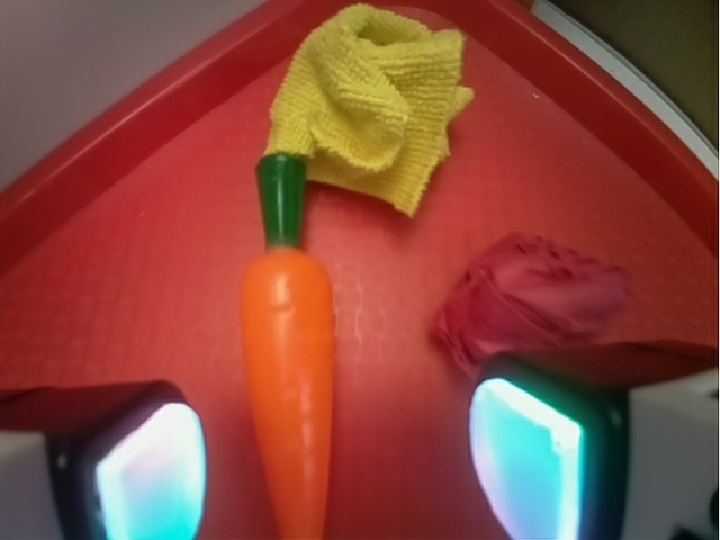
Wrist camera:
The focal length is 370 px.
Q: Measured from the camera, is the spot at (200, 92) farther than the spot at (340, 419)? Write 1 for yes and 0 for no.
A: 1
Q: For this image, is the spot at (336, 510) less than 70 mm away from the camera? Write 1 for yes and 0 for no.
A: 0
Q: Need depth of the spot at (214, 318) from the camera. A rough figure will do.
A: 132 mm.
Q: Tell me how far into the scene the spot at (37, 314) sits, measured from the camera. A rough figure will do.
A: 131 mm.
Q: How far does the spot at (37, 314) sit from the spot at (336, 510)? A rough figure will do.
A: 128 mm.
Q: Can you tell how far the spot at (381, 450) is from the camera? A rough figure will do.
A: 122 mm.
Q: How far off is the spot at (107, 246) from whoever took this picture? A rough figure will do.
A: 137 mm.
